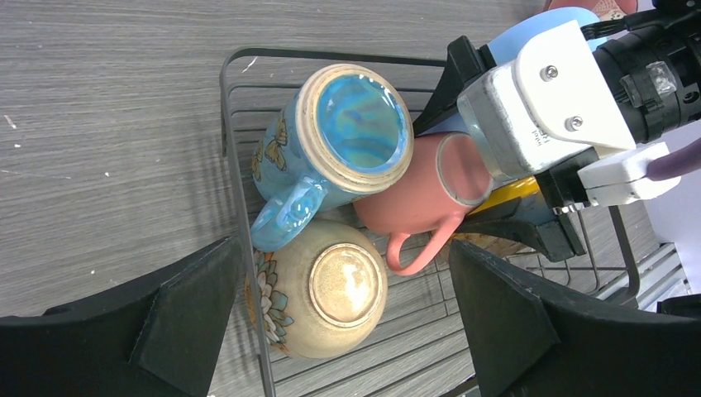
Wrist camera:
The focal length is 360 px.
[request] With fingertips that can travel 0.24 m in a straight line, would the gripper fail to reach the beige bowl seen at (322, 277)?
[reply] no
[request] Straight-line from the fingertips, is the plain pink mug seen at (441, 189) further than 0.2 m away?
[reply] no
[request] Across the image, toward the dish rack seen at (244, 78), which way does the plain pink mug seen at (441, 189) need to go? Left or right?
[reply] left
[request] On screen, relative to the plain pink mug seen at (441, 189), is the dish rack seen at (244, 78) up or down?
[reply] up
